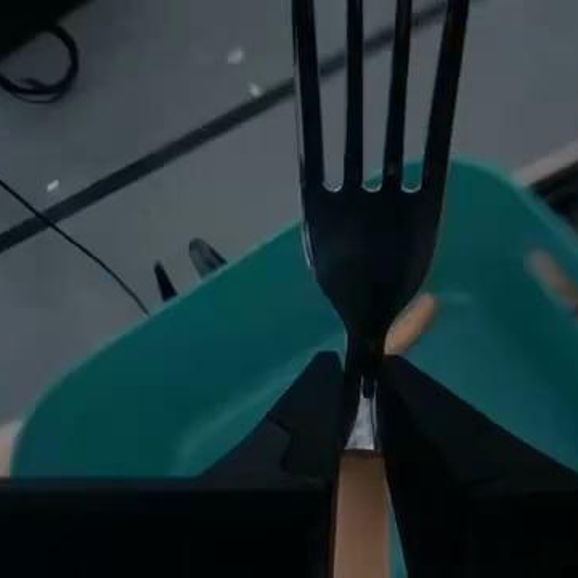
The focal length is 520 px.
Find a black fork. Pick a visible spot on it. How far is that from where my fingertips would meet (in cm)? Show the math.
Where the fingertips would meet: pixel (369, 384), depth ≈ 11.0 cm
Black fork: pixel (370, 227), depth ≈ 10.1 cm
Ahead = object depth - fingertip depth = 10.1 - 11.0 = -0.9 cm
Right of the fingertips ≈ -0.1 cm
Down from the fingertips ≈ -3.2 cm
Straight-line distance = sqrt(ahead^2 + right^2 + down^2) = sqrt((-0.9)^2 + (-0.1)^2 + (-3.2)^2) = 3.3 cm
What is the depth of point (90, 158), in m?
1.673
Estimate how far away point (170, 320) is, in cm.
26.0
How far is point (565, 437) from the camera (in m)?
0.290
